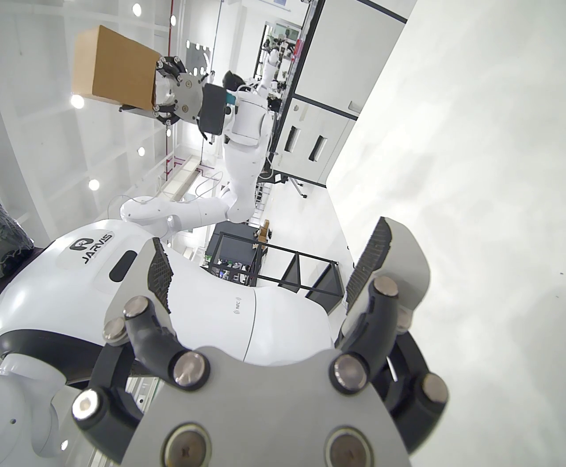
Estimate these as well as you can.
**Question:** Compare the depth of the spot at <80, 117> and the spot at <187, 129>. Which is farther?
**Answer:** It would be the spot at <187, 129>.

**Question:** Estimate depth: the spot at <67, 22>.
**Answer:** Around 3.29 m.

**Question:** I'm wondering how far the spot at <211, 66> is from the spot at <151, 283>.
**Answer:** roughly 7.23 m

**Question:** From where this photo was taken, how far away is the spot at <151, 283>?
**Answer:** It's about 0.09 m away.

